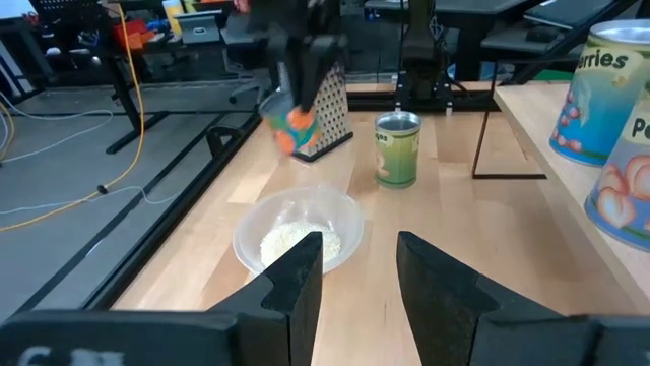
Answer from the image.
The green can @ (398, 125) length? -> 11.5 centimeters
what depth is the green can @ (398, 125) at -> 49.4 centimeters
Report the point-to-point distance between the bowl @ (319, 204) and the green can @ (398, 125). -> 17.0 centimeters
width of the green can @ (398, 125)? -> 6.0 centimeters
